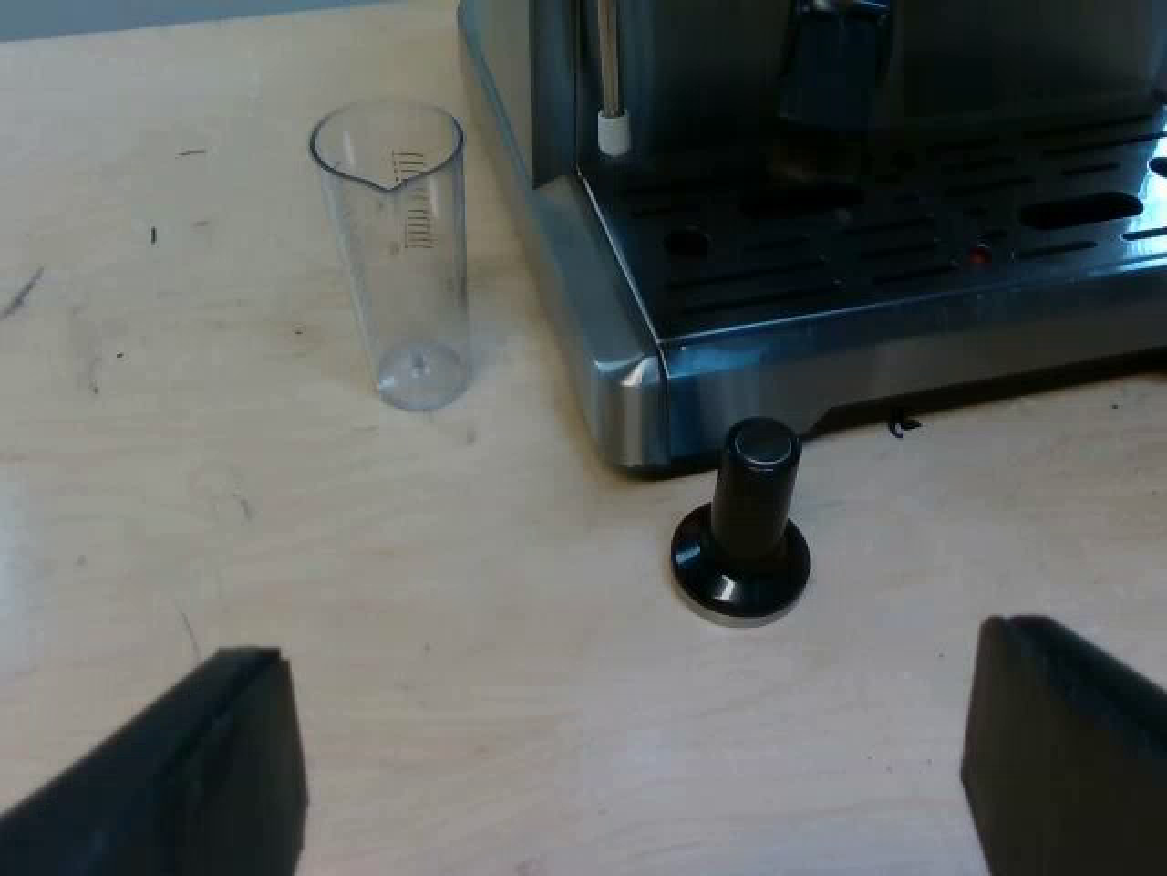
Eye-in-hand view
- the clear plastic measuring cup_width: 4.3 cm
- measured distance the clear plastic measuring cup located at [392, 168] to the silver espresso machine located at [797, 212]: 16.6 cm
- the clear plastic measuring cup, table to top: 11.2 cm
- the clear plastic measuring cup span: 11.7 cm
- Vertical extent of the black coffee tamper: 7.1 cm
